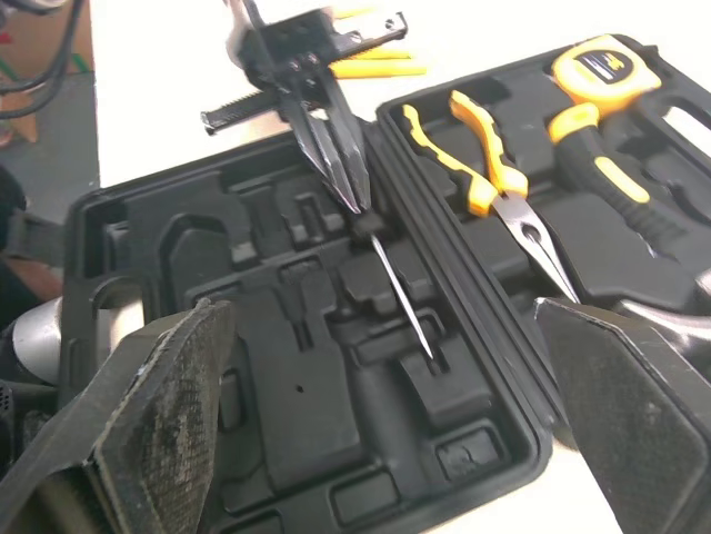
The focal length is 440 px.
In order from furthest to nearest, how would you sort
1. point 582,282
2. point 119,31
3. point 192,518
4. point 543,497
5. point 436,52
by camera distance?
point 119,31 > point 436,52 > point 582,282 > point 543,497 > point 192,518

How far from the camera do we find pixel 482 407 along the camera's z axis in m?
0.181

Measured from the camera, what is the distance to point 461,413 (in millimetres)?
181

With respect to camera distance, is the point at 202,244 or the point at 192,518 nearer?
the point at 192,518

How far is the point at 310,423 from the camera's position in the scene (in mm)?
185

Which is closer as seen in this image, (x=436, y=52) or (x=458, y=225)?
(x=458, y=225)

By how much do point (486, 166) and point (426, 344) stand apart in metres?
0.116

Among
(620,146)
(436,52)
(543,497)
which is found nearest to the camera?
(543,497)

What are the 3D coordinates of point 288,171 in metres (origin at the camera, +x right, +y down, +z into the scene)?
(-0.041, -0.061, 0.278)

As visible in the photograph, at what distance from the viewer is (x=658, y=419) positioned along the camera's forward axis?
6.1 cm

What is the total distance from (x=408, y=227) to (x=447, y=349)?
0.225 feet

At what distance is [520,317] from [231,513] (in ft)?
0.480

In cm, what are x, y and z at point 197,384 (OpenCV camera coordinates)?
(-2.7, 2.0, 7.6)

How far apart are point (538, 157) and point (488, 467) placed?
0.572ft

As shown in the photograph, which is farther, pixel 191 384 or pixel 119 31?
pixel 119 31

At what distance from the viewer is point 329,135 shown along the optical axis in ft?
0.770

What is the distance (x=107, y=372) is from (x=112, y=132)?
0.328 metres

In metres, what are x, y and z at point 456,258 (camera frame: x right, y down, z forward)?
(0.051, -0.004, 0.214)

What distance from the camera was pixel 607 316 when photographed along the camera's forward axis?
79mm

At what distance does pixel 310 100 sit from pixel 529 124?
0.441ft

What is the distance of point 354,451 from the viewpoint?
179 millimetres

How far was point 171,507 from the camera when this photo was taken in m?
0.065

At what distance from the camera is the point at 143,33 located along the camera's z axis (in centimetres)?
41.5
